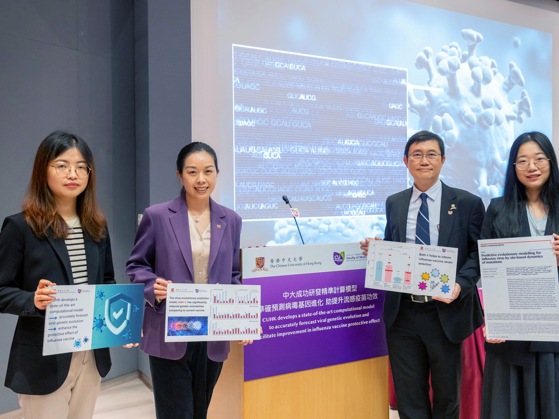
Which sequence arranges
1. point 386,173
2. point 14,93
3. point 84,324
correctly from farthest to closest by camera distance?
point 386,173, point 14,93, point 84,324

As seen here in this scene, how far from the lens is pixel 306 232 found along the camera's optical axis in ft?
11.9

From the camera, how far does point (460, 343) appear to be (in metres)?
1.79

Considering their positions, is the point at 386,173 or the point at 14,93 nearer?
the point at 14,93

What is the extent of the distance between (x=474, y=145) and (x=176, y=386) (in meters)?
4.19

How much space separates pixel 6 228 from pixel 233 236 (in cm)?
79

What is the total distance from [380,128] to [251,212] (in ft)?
5.25

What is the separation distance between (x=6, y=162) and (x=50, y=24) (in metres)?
1.12

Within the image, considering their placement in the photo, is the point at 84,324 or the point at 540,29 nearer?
the point at 84,324

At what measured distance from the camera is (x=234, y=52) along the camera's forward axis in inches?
130

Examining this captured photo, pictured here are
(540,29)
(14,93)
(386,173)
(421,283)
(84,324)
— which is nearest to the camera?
(84,324)

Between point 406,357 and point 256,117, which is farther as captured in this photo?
point 256,117

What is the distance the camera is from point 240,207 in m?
3.37

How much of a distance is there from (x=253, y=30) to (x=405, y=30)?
5.55ft

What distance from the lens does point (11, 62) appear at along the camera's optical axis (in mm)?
2924

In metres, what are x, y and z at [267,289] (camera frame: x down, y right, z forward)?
(0.38, -0.06, 1.87)

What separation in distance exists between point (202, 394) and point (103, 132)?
8.22ft

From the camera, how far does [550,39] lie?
16.1 ft

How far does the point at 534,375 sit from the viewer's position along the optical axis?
5.11ft

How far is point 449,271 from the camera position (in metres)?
1.66

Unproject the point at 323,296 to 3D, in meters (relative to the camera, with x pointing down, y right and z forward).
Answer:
(0.44, 0.23, 1.99)

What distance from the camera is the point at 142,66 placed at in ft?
10.5

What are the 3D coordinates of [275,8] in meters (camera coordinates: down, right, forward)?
(-1.77, -0.03, 3.44)
